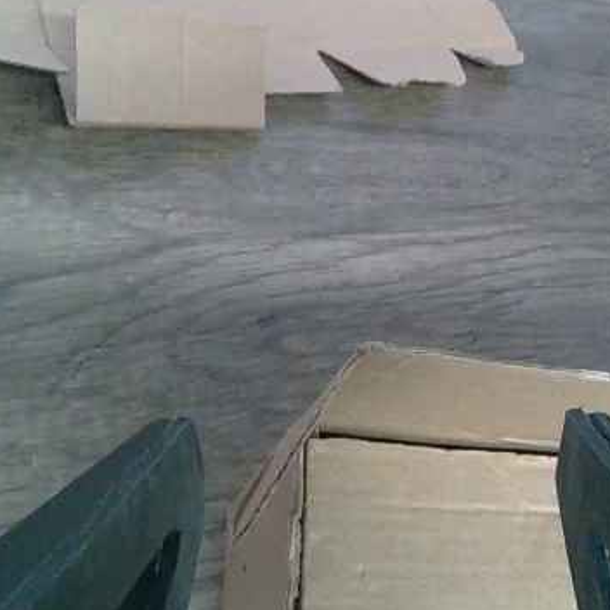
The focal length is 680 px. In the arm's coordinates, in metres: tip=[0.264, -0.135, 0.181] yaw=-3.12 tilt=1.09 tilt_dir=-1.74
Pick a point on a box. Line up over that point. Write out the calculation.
Box: at (402, 505)
Where the gripper would land: (220, 583)
Offset right in the picture ≈ 0.035 m
Offset up in the picture ≈ 0.012 m
Picture right, in the arm's axes = (cos(yaw), sin(yaw)) = (cos(-3.12), sin(-3.12)) = (-1.000, -0.022)
Picture up, in the arm's axes = (-sin(yaw), cos(yaw)) = (0.022, -1.000)
Move = offset right · picture right + offset up · picture up = 0.035 · (-1.000, -0.022) + 0.012 · (0.022, -1.000) = (-0.035, -0.013) m
New position = tip + move = (0.264, -0.135) + (-0.035, -0.013) = (0.229, -0.148) m
Length of the move = √((-0.035)² + (-0.013)²) = 0.037 m
Already lined up (within 0.02 m)? 0.037 ≥ 0.02, so no
